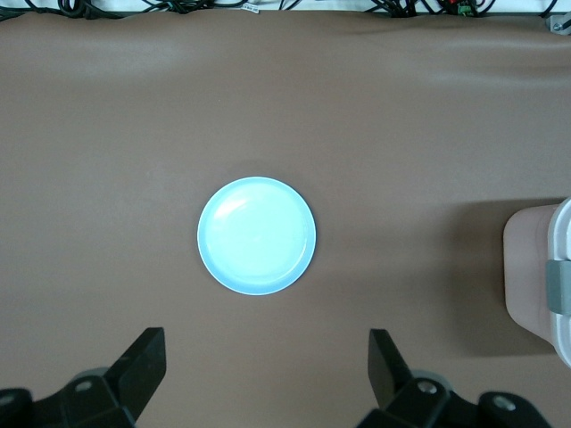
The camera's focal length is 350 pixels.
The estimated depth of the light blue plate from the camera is 0.557 m.
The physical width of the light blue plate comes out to 0.187 m.
